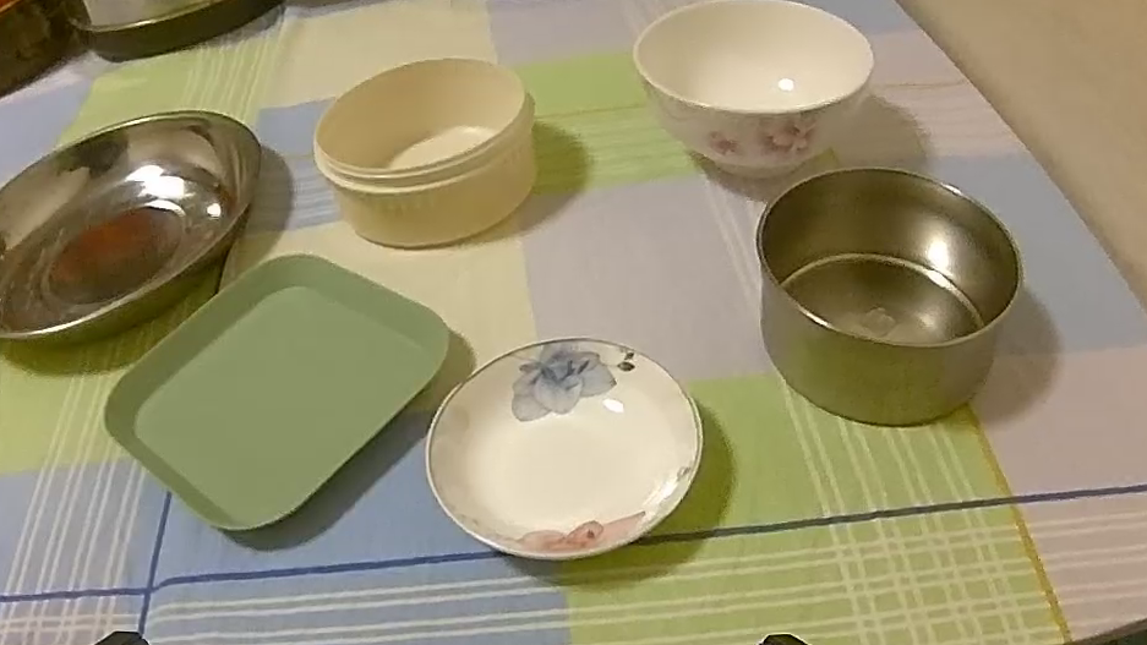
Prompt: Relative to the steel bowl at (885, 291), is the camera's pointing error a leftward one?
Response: yes

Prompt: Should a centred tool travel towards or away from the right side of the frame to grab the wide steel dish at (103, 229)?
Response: away from

